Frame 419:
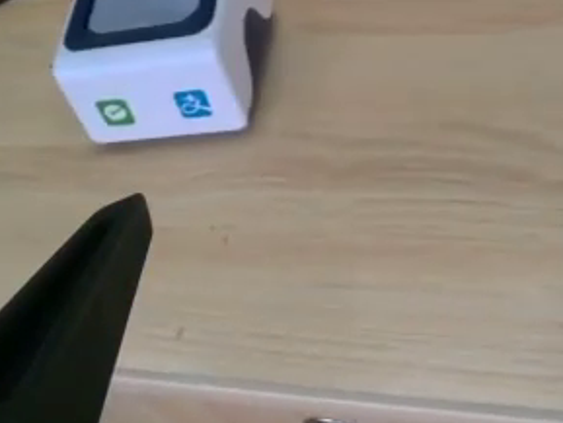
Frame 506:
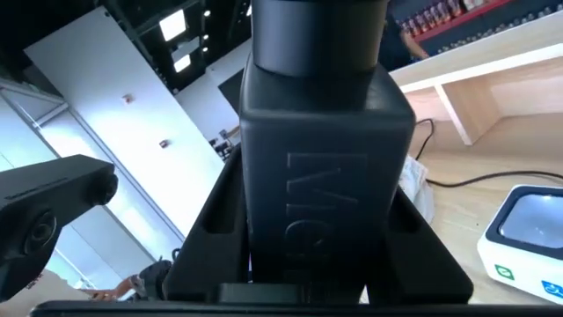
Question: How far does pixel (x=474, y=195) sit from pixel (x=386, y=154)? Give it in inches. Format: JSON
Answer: {"estimate_in": 21}

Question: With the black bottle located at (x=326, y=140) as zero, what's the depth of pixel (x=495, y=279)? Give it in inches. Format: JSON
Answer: {"estimate_in": 11}

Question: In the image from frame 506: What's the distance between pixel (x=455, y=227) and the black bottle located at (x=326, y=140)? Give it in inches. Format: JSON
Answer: {"estimate_in": 19}

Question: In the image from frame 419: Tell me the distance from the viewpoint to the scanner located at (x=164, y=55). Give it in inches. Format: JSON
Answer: {"estimate_in": 13}

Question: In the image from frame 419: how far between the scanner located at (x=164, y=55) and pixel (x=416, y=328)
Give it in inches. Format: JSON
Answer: {"estimate_in": 7}

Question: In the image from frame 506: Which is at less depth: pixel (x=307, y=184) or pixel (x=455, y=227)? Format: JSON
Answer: {"estimate": "pixel (x=307, y=184)"}

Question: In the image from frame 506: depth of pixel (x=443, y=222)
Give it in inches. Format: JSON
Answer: {"estimate_in": 19}

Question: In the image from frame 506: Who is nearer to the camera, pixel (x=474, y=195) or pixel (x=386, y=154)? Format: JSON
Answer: {"estimate": "pixel (x=386, y=154)"}

